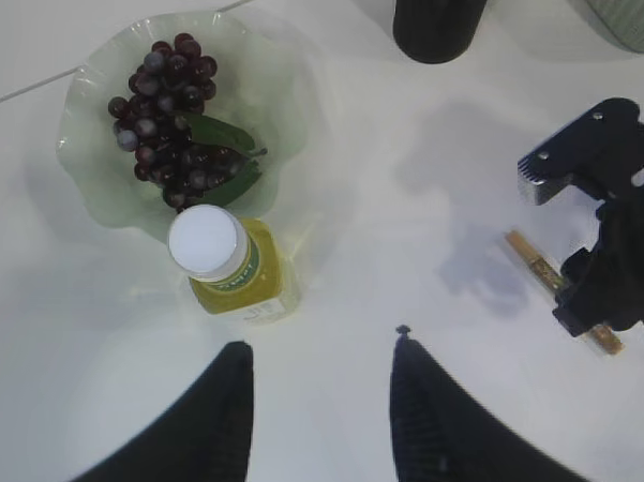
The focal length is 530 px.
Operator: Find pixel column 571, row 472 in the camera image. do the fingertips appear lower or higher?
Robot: higher
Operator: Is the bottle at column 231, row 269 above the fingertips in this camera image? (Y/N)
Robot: Y
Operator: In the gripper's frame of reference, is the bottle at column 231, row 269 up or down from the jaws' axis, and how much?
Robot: down 4.7 centimeters
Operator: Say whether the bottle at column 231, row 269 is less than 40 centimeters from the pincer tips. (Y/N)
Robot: Y
